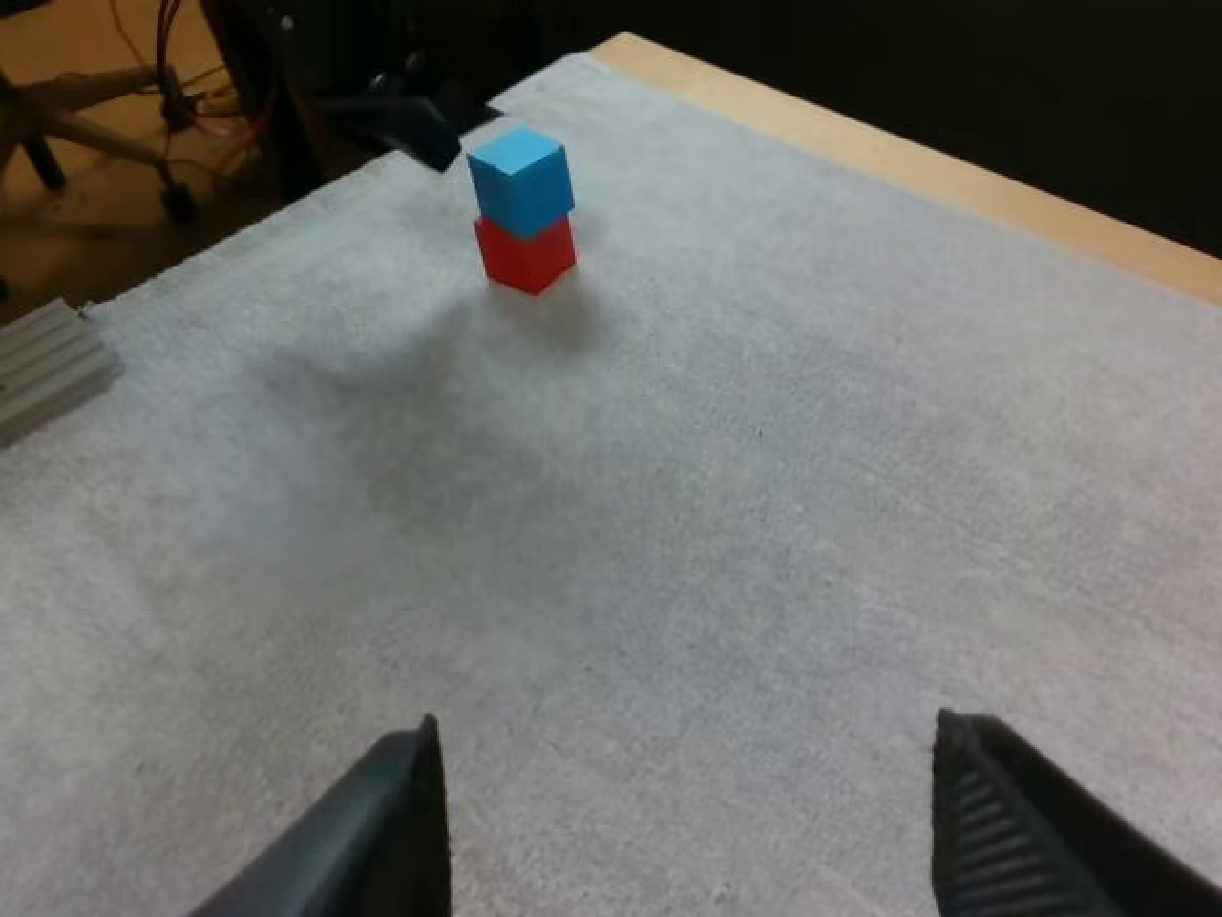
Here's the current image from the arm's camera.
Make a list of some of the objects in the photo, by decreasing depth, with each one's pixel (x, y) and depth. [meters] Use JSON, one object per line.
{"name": "office chair", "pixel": [35, 113], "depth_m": 2.115}
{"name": "red cube", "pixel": [531, 264], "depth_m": 0.659}
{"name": "blue cube", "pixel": [522, 180], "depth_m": 0.623}

